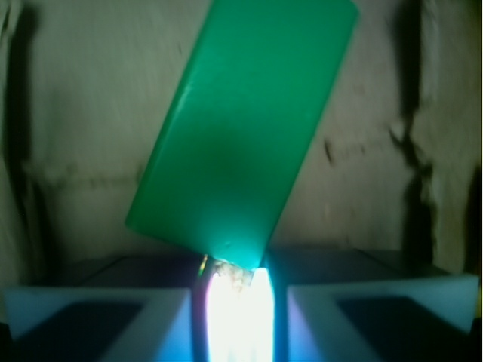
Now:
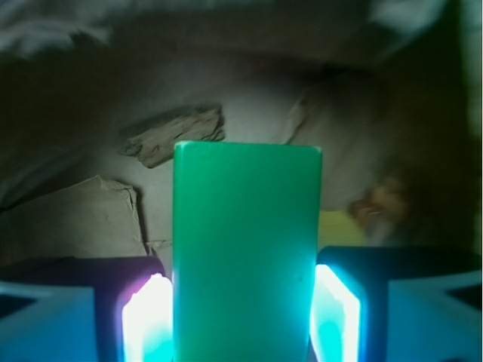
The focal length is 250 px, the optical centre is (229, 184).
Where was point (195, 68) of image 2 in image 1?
out of view
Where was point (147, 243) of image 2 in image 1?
[16, 165]
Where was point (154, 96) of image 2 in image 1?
out of view
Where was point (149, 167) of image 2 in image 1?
out of view
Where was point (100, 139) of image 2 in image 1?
out of view
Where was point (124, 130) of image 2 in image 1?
out of view
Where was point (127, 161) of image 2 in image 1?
out of view
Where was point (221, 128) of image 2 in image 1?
out of view
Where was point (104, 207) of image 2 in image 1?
out of view
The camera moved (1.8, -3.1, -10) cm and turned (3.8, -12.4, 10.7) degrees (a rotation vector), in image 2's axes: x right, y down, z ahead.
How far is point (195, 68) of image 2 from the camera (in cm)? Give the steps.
Match in image 1: out of view, so can't triangulate
Estimated depth ≈ 13.7 cm
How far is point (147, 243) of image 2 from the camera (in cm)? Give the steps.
Match in image 1: (16, 165)
Lens distortion: too large to triangulate
Estimated depth ≈ 16.1 cm
